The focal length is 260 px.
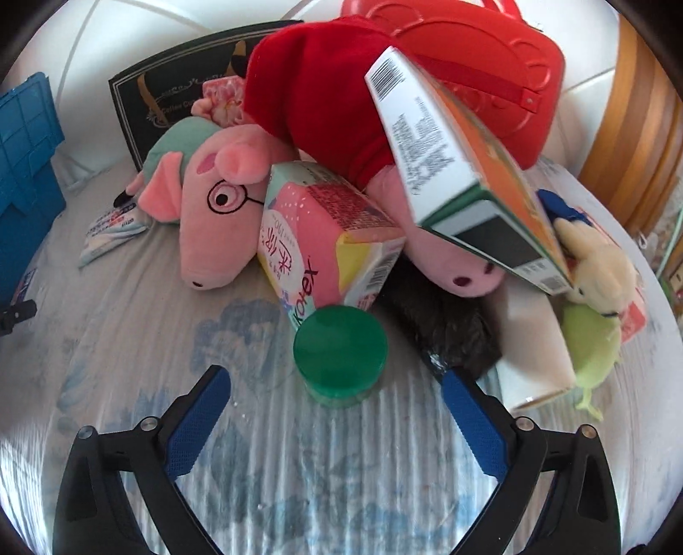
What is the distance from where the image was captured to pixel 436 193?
0.050 m

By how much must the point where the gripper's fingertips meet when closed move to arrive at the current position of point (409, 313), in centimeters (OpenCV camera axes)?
(3.7, -2.5, 0.6)

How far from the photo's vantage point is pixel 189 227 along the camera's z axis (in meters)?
0.147

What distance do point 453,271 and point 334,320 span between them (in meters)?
0.055

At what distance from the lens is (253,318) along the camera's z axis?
161 millimetres

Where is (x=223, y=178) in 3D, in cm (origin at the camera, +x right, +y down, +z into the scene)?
(-6.8, -6.9, 13.8)

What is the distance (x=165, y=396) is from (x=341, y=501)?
118 mm

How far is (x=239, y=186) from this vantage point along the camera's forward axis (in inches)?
5.49

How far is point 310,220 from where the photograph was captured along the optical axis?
10.9 centimetres

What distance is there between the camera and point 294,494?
0.102 m

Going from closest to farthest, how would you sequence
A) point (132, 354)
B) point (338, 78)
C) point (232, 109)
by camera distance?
point (338, 78) → point (132, 354) → point (232, 109)

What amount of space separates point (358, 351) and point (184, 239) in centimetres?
13.2

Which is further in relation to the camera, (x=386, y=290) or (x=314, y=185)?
(x=386, y=290)

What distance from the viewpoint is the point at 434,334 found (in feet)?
0.414

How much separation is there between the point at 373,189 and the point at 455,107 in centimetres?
6.4

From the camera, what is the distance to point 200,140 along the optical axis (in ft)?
0.518

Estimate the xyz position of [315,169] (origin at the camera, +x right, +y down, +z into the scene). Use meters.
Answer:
(-0.012, -0.068, 0.135)

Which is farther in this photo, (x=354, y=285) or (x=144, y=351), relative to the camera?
(x=144, y=351)

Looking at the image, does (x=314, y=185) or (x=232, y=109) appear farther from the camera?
(x=232, y=109)

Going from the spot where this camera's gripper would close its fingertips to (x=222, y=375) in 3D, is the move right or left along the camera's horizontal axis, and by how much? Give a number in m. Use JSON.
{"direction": "left", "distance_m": 0.050}

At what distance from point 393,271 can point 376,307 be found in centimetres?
3.1

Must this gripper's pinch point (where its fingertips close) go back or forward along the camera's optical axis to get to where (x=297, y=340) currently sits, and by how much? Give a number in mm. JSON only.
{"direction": "back", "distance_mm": 19}

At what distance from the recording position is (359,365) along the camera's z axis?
0.348 ft

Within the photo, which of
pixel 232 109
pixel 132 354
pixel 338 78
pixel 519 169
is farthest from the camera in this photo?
pixel 232 109

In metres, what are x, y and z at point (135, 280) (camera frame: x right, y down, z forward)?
(-0.172, -0.009, 0.177)

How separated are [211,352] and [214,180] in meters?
0.106

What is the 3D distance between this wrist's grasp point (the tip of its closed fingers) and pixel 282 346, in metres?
0.039
